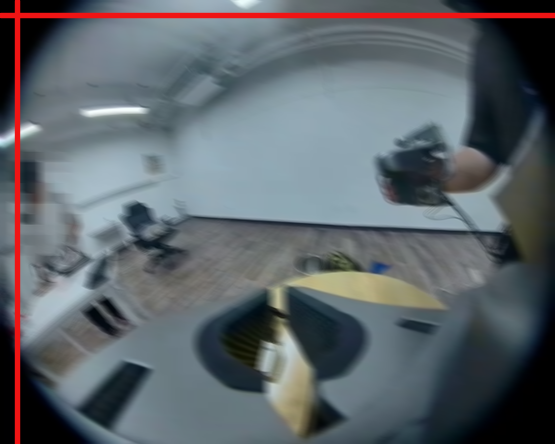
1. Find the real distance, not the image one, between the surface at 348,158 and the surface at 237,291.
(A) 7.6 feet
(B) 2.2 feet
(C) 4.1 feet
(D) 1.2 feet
(A) 7.6 feet
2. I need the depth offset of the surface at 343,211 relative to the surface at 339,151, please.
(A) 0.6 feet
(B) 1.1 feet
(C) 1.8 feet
(B) 1.1 feet
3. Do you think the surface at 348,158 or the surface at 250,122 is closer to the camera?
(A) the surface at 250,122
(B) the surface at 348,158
(B) the surface at 348,158
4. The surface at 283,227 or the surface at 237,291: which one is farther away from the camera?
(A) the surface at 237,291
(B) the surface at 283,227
(B) the surface at 283,227
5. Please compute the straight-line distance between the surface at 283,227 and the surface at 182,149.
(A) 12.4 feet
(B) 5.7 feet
(A) 12.4 feet
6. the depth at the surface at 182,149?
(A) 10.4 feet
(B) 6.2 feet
(A) 10.4 feet
